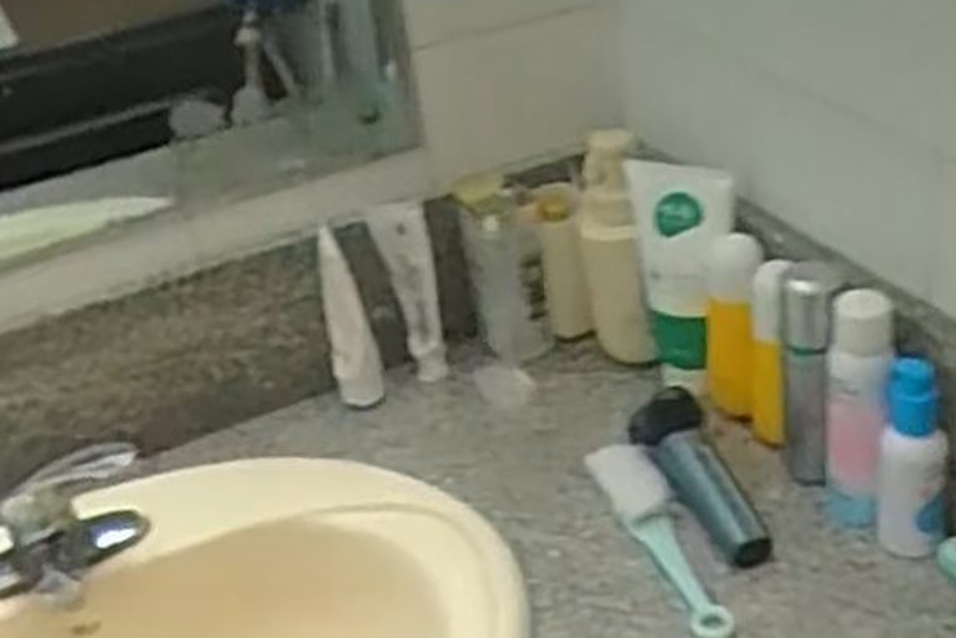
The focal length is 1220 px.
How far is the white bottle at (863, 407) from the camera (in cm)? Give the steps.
Edge pixels: (868, 288), (841, 523)
True span ≈ 15.7 cm
Span in pixels = √((868 − 841)² + (523 − 288)²) = 237 px
Distance from the camera = focal length × true span ÷ span in pixels = 1220 × 15.7 ÷ 237 = 80.8 cm
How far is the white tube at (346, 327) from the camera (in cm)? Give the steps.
Edge pixels: (327, 225), (364, 408)
True span ≈ 15.5 cm
Span in pixels = √((364 − 327)² + (408 − 225)²) = 187 px
Distance from the camera = focal length × true span ÷ span in pixels = 1220 × 15.5 ÷ 187 = 101.1 cm
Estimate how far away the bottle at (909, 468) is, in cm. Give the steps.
Edge pixels: (916, 357), (909, 557)
True span ≈ 13.0 cm
Span in pixels = √((916 − 909)² + (557 − 357)²) = 200 px
Distance from the camera = focal length × true span ÷ span in pixels = 1220 × 13.0 ÷ 200 = 79.3 cm
